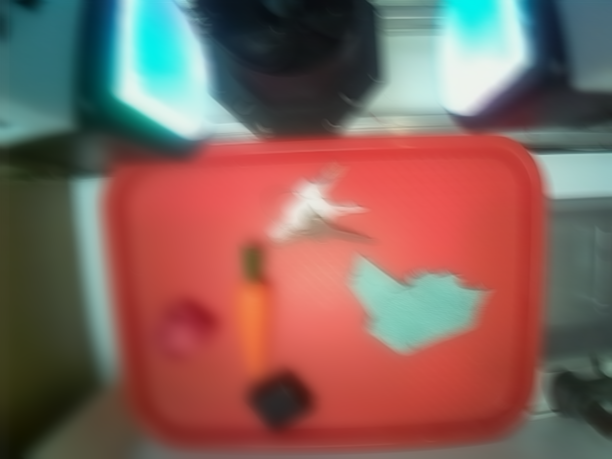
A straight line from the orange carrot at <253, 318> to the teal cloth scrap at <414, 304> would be 144 mm long.
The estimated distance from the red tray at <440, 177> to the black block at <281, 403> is 252 mm.
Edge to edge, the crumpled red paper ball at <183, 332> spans 46 mm.
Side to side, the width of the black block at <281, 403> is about 49 mm.
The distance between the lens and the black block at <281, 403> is 284 mm.
